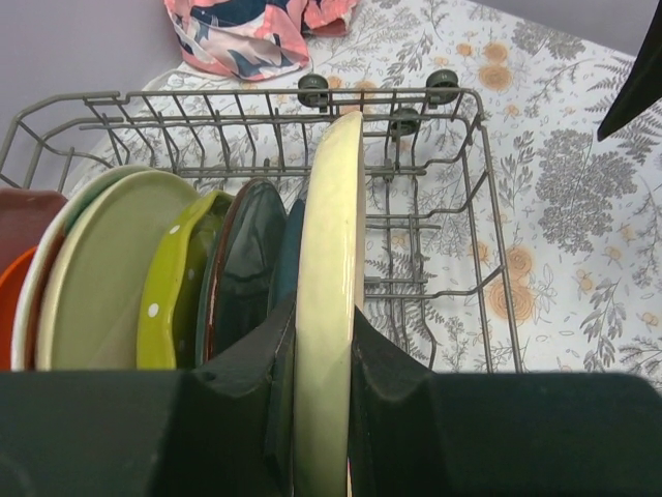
Q: Of the pale green plate at x=104, y=281 and the cream plate at x=331, y=207, which has the smaller depth? Tell me briefly.
A: The cream plate.
Q: Which one's further back, the surface at x=194, y=57 or the lime dotted plate at x=181, y=281? Answer in a sentence.
A: That would be the surface at x=194, y=57.
Q: Please give distance of the lime dotted plate at x=181, y=281 from the surface at x=170, y=16. Measure in centimetres. Tell me briefly.
A: Around 43.2 cm.
